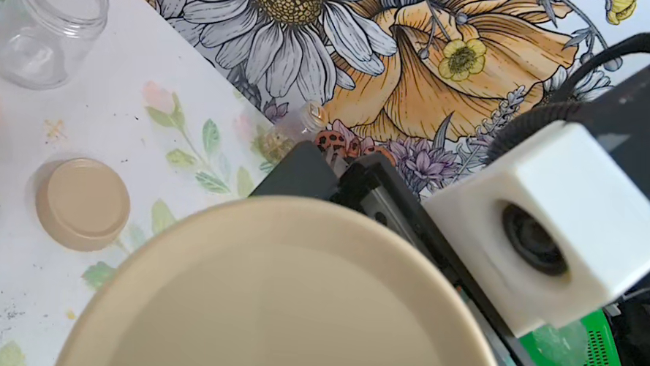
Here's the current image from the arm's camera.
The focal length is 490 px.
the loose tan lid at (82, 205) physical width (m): 0.085
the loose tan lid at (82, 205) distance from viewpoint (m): 0.458
